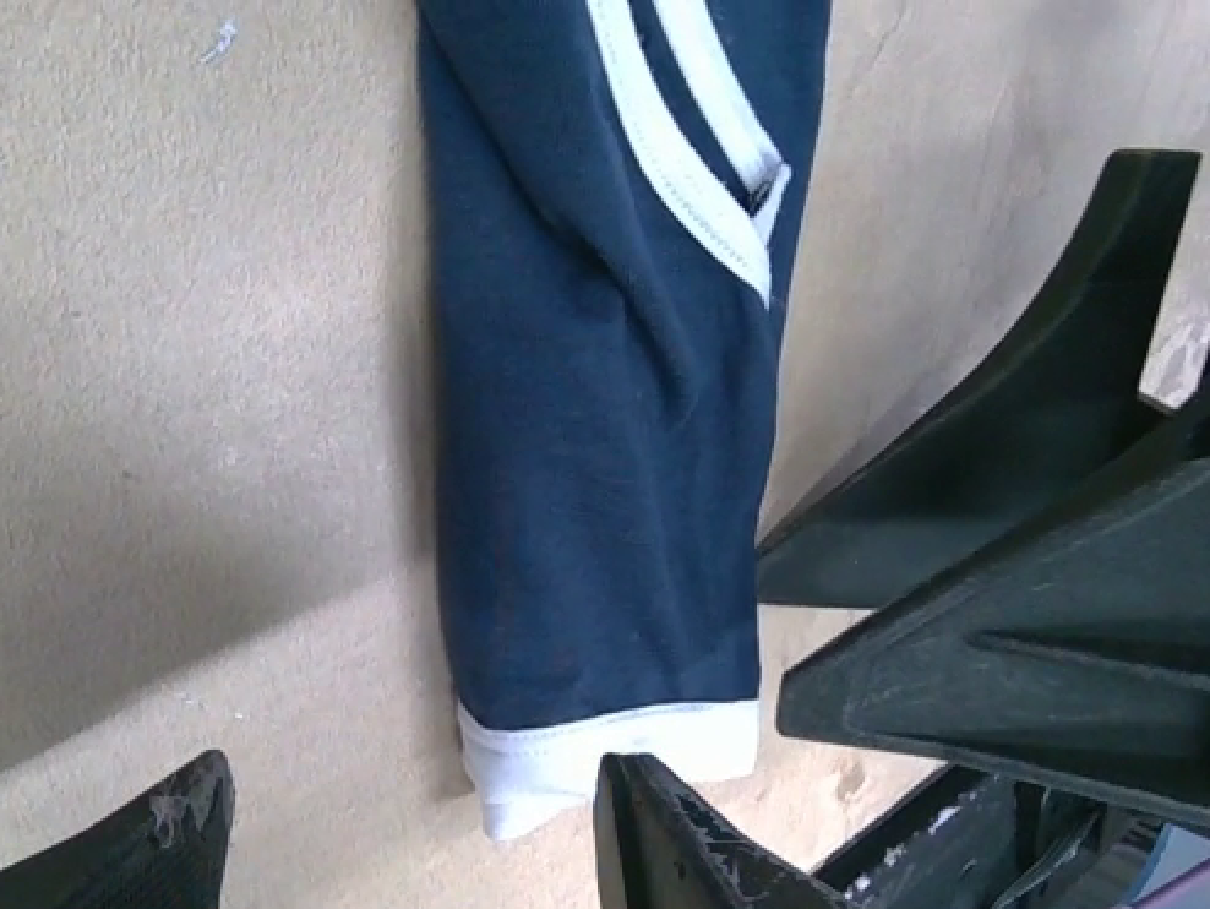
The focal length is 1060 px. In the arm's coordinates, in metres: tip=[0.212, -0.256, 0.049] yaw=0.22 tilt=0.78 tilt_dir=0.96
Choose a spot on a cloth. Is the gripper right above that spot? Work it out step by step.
Cloth: pixel (623, 116)
Spot straight below the gripper: (296, 677)
Error right in the picture ≈ 0.051 m
Error up in the picture ≈ 0.089 m
Picture right, in the arm's axes = (cos(yaw), sin(yaw)) = (cos(0.22), sin(0.22)) = (0.976, 0.218)
Picture up, in the arm's axes = (-sin(yaw), cos(yaw)) = (-0.218, 0.976)
Move = error right * picture right + error up * picture up = 0.051 * (0.976, 0.218) + 0.089 * (-0.218, 0.976) = (0.030, 0.098) m
Target = tip + move = (0.212, -0.256) + (0.030, 0.098) = (0.242, -0.158) m
Length of the move = sqrt(0.030^2 + 0.098^2) = 0.102 m
Lined up (within 0.02 m)? 0.102 >= 0.02, so no
